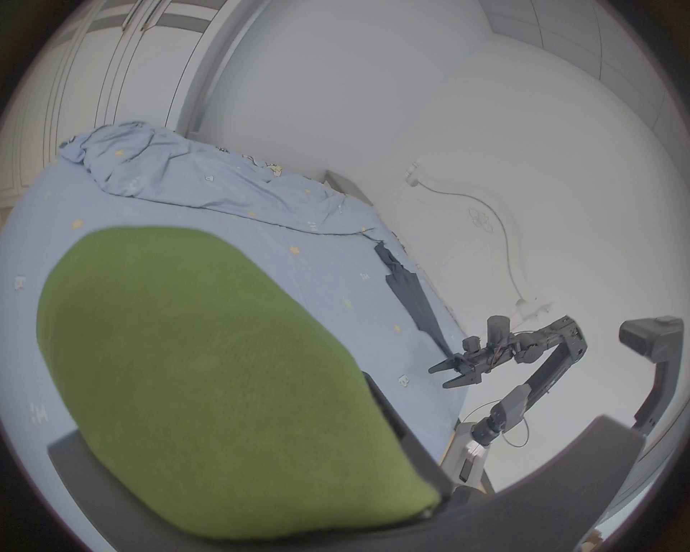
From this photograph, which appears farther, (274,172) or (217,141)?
(217,141)

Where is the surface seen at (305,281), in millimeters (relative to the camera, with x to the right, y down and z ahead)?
(-113, 15, 526)

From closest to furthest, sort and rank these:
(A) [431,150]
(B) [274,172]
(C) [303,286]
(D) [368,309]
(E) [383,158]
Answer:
(C) [303,286], (D) [368,309], (B) [274,172], (A) [431,150], (E) [383,158]

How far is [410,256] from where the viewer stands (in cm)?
138.6

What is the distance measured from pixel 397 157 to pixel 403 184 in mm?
314

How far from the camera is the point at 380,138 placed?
1592 millimetres

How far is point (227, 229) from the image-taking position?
1.499 feet

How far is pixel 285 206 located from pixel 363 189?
1346 millimetres

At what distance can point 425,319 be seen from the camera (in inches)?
32.86

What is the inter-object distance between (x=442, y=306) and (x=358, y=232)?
0.748m

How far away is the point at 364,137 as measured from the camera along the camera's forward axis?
1520mm

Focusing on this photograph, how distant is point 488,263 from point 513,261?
164 mm

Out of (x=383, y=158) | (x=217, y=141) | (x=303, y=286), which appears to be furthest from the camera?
(x=383, y=158)

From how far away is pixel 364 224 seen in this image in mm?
1020

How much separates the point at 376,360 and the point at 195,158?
0.882 metres

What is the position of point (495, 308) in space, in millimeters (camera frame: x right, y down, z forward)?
(940, 205, 961)

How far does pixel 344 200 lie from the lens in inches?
39.09

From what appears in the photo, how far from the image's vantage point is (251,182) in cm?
56.7

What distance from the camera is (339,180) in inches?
63.15

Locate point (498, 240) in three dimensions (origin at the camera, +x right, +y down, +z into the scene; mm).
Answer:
(969, -224, 956)

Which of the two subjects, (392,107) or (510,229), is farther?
(392,107)

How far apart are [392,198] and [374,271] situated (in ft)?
3.199
